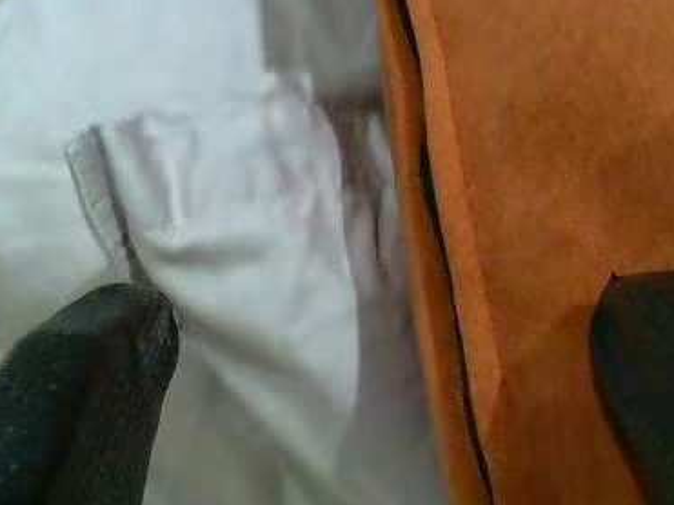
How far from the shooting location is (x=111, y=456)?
0.074m

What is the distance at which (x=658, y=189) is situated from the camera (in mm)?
113

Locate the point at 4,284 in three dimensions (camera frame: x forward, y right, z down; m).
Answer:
(0.215, -0.098, 0.009)

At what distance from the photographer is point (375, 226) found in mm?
152

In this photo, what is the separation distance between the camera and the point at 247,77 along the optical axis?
226 millimetres

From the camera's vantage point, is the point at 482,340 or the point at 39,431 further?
the point at 482,340

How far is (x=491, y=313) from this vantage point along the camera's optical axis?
11.3cm

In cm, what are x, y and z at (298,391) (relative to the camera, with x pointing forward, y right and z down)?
(14.3, -0.7, 2.7)

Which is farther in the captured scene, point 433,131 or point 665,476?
point 433,131

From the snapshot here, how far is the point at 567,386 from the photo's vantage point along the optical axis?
0.335ft

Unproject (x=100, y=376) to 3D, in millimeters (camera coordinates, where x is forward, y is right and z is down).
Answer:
(73, -23, 12)

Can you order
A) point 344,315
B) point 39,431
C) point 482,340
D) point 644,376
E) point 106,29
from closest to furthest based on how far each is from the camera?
1. point 39,431
2. point 644,376
3. point 482,340
4. point 344,315
5. point 106,29

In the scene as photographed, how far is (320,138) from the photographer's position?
164 mm

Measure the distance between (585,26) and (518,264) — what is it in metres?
0.048

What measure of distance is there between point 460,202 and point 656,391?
4.8 centimetres

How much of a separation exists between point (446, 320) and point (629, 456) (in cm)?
3.6

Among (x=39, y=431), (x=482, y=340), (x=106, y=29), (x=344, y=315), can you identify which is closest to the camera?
(x=39, y=431)

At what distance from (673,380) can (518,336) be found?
0.101ft

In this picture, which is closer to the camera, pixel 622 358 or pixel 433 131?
pixel 622 358

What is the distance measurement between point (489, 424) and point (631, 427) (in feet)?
0.071

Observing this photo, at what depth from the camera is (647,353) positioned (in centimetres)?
8.5

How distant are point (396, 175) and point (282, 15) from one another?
0.372 ft

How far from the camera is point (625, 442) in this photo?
3.75 inches
